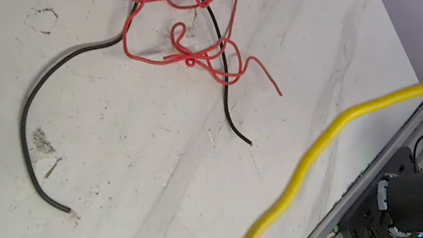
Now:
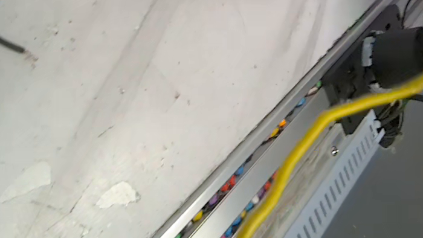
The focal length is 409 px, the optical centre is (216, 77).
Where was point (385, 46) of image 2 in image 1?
[398, 189]
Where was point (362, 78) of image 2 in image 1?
[379, 222]
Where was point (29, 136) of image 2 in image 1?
out of view
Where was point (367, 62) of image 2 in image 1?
[383, 206]
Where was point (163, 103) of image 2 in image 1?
out of view
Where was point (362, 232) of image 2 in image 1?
out of view
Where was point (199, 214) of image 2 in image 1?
out of view
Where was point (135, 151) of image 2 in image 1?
out of view
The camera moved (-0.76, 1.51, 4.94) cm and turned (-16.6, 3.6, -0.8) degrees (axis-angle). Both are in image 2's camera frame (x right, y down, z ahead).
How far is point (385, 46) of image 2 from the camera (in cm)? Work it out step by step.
Match in image 1: (398, 189)
Lens distortion: small, but non-square pixels can throw off triangulation
Estimated depth ≈ 45.6 cm
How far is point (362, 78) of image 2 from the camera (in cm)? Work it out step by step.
Match in image 1: (379, 222)
Lens distortion: small, but non-square pixels can throw off triangulation
Estimated depth ≈ 46.5 cm
